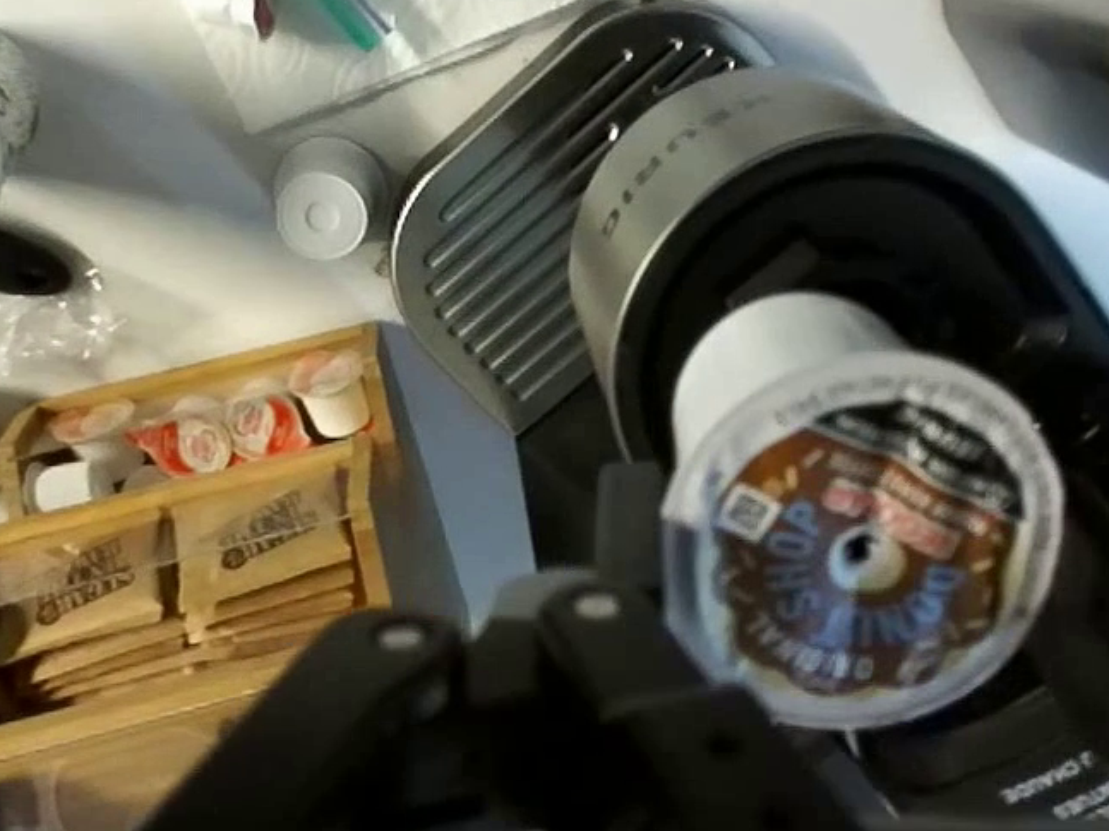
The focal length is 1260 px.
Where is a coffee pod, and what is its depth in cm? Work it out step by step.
Pixel: (868, 484)
Edge pixels: (666, 498), (1059, 532)
Size in the image = sqrt((1059 - 666)^2 + (532 - 498)^2) = 394 px
True size: about 4.9 cm
Depth = focal length * true size / size in the image = 1260 * 4.9 / 394 = 15.7 cm
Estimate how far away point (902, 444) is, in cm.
15.0
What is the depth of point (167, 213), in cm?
56.2
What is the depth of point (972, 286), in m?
0.321
